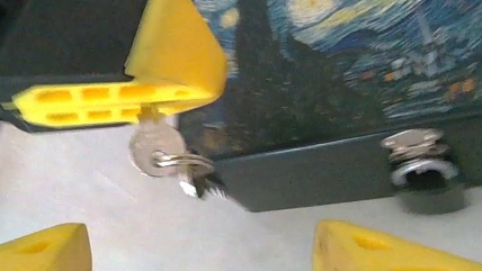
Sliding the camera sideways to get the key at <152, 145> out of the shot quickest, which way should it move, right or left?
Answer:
Right.
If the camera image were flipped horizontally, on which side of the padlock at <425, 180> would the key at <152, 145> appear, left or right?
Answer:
Right.
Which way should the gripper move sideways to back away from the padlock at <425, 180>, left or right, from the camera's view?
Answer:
Left.
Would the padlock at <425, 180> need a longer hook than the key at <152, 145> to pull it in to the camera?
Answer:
Yes.
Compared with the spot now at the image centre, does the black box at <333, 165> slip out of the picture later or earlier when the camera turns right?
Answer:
Later.
